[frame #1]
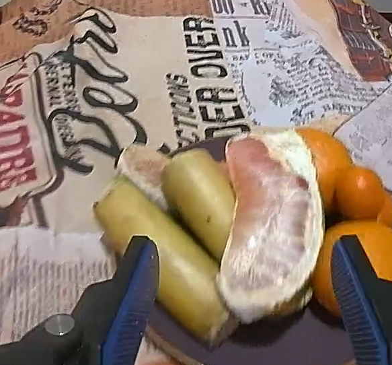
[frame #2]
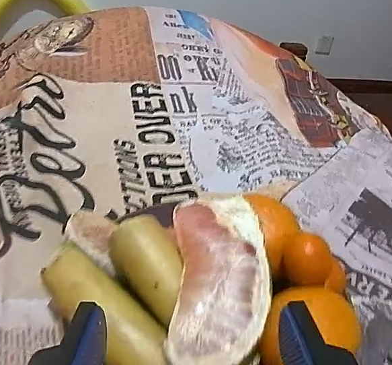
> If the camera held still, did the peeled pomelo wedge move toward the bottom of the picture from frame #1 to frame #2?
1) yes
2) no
1
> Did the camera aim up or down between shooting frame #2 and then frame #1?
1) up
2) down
2
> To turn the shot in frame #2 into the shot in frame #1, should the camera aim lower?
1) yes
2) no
1
